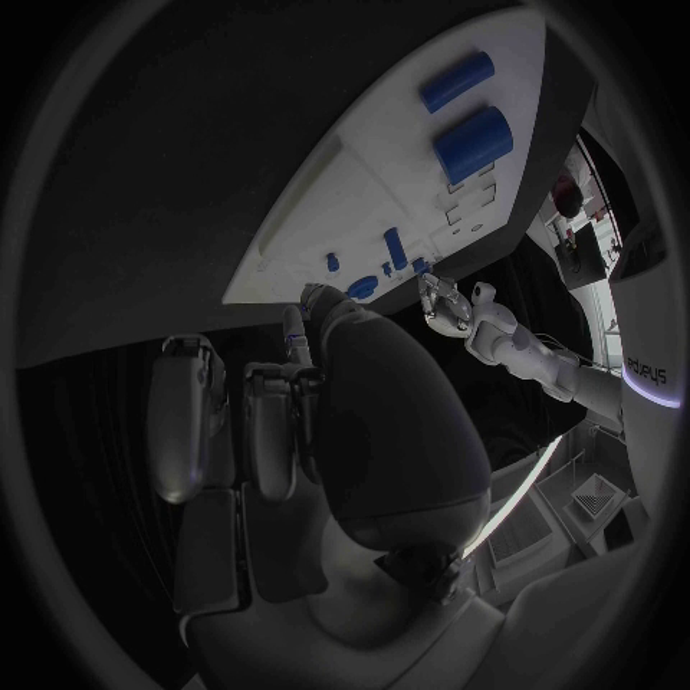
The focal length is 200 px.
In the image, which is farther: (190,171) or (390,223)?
(390,223)

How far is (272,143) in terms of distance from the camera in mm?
95

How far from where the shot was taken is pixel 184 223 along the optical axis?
0.371 ft

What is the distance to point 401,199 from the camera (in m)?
0.18

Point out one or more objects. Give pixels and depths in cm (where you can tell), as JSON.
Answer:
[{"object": "cylinder", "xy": [475, 141]}, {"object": "board", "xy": [374, 173], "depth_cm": 13.4}]

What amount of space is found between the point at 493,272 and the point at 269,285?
1.40 metres

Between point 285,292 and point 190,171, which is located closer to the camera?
point 190,171

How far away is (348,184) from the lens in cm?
12.7

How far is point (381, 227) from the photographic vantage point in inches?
7.55

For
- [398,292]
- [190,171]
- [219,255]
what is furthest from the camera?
[398,292]

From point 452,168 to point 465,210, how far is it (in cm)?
9.8

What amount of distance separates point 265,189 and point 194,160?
0.06m

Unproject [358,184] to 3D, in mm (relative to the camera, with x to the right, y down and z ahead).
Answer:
(14, -99, 130)

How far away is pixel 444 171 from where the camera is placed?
0.12m

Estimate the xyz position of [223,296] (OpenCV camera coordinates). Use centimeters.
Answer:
(-15.8, -5.2, 22.9)

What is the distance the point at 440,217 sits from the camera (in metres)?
0.23

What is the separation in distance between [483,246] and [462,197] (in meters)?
0.34

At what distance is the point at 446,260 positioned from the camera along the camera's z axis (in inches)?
16.51
